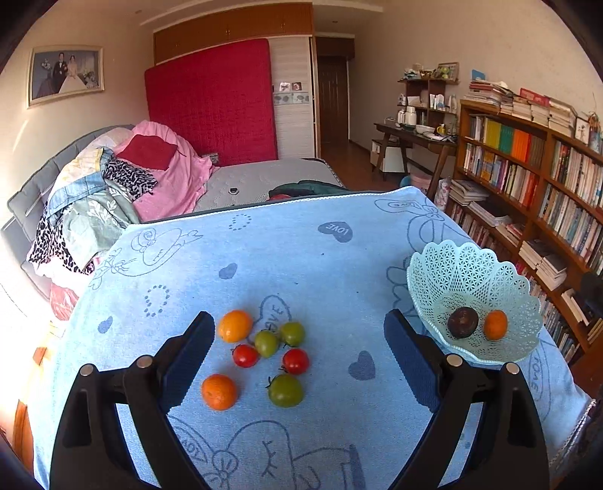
Query: Tell me which of the spot at (256, 436) and the spot at (283, 124) is more distant from the lens.
Result: spot at (283, 124)
Query: Please tell me whether the spot at (260, 221) or the spot at (344, 254) is farther from the camera.
Result: spot at (260, 221)
Query: Which lies at a shorter distance from the camera: the spot at (428, 112) or the spot at (350, 181)?
Result: spot at (428, 112)
Query: Camera distance of the spot at (288, 73) (meters)? Digits only.
Result: 2.58
Query: Estimate the distance that separates the spot at (344, 254) and the spot at (256, 436). Give it in meters. Digits only.
Result: 0.30
